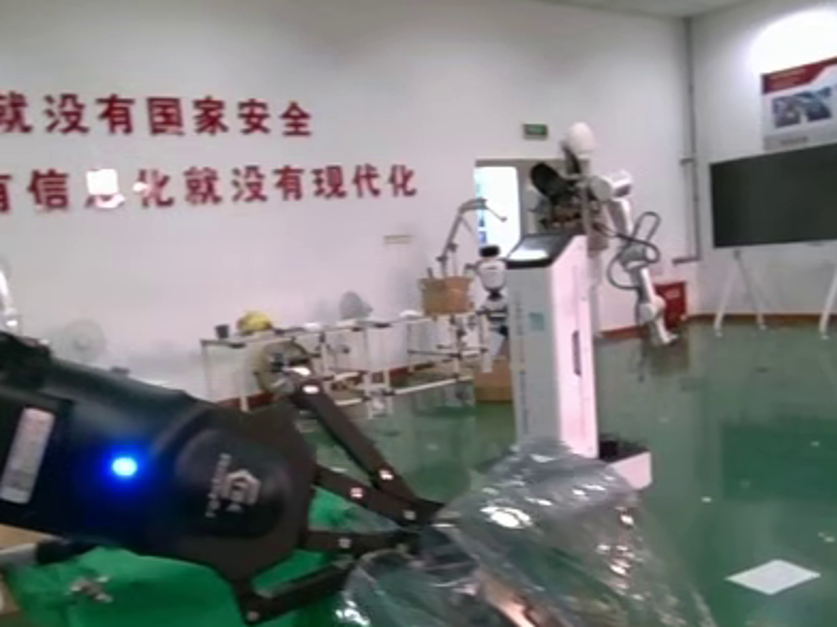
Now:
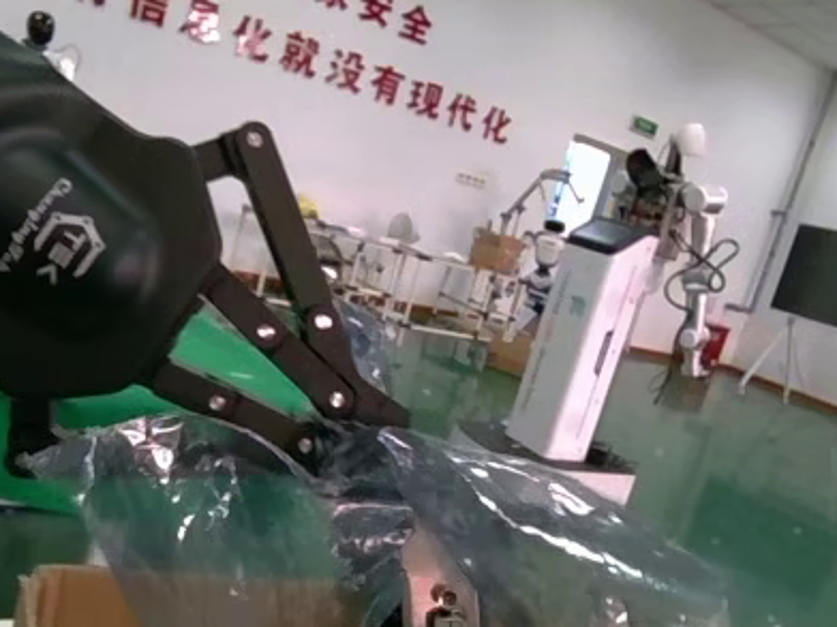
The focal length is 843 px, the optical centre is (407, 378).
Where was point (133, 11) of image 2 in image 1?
[38, 205]
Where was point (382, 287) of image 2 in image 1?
[355, 367]
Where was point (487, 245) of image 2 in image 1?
[435, 292]
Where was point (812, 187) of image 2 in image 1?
[707, 127]
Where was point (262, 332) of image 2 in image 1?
[354, 493]
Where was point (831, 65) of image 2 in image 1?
[679, 14]
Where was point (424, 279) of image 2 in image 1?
[391, 344]
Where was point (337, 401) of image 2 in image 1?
[409, 515]
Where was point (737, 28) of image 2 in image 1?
[583, 15]
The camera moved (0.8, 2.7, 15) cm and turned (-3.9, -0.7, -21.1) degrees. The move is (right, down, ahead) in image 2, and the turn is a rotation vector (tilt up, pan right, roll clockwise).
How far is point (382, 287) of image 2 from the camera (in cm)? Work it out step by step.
Match in image 1: (355, 367)
Lens distortion: small
With the camera's turn undone = (355, 367) rotated by (3.9, 0.7, 21.1) degrees = (383, 295)
Parallax in y = 295 − 287 = 8 px, too small to triangulate
Depth ≈ 591.4 cm
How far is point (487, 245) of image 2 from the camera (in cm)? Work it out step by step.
Match in image 1: (435, 292)
Lens distortion: small
With the camera's turn undone = (435, 292) rotated by (3.9, 0.7, 21.1) degrees = (485, 253)
Parallax in y = 253 − 245 = 8 px, too small to triangulate
Depth ≈ 587.1 cm
